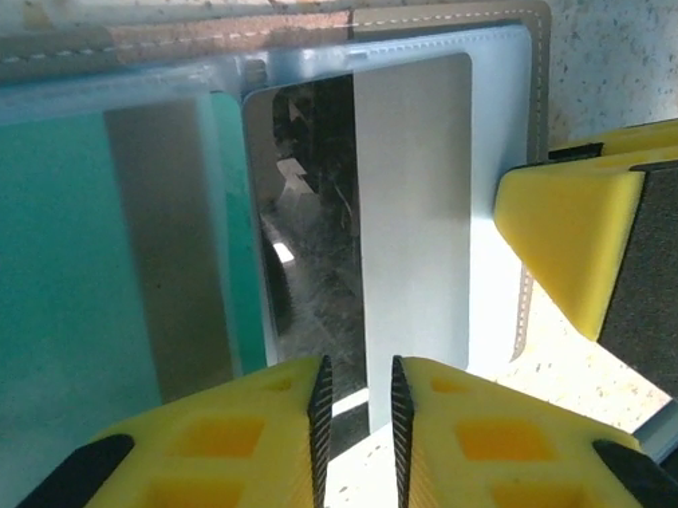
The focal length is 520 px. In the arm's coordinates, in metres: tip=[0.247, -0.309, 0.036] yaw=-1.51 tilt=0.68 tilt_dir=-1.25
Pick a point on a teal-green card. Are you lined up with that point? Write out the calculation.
Teal-green card: at (20, 300)
Where the gripper would land if lowered straight down: (294, 325)
Error right in the picture ≈ -0.047 m
Error up in the picture ≈ 0.021 m
Picture right, in the arm's axes = (cos(yaw), sin(yaw)) = (cos(-1.51), sin(-1.51)) = (0.061, -0.998)
Picture up, in the arm's axes = (-sin(yaw), cos(yaw)) = (0.998, 0.061)
Move = error right × picture right + error up × picture up = -0.047 × (0.061, -0.998) + 0.021 × (0.998, 0.061) = (0.018, 0.048) m
Target = tip + move = (0.247, -0.309) + (0.018, 0.048) = (0.265, -0.261) m
Distance to move = √(0.018² + 0.048²) = 0.051 m
Lined up (within 0.02 m)? 0.051 ≥ 0.02, so no
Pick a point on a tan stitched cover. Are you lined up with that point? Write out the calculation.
Tan stitched cover: at (462, 10)
Where the gripper would land if lowered straight down: (294, 325)
Error right in the picture ≈ 0.047 m
Error up in the picture ≈ 0.064 m
Picture right, in the arm's axes = (cos(yaw), sin(yaw)) = (cos(-1.51), sin(-1.51)) = (0.061, -0.998)
Picture up, in the arm's axes = (-sin(yaw), cos(yaw)) = (0.998, 0.061)
Move = error right × picture right + error up × picture up = 0.047 × (0.061, -0.998) + 0.064 × (0.998, 0.061) = (0.067, -0.043) m
Target = tip + move = (0.247, -0.309) + (0.067, -0.043) = (0.314, -0.352) m
Distance to move = √(0.067² + (-0.043)²) = 0.080 m
Lined up (within 0.02 m)? 0.080 ≥ 0.02, so no
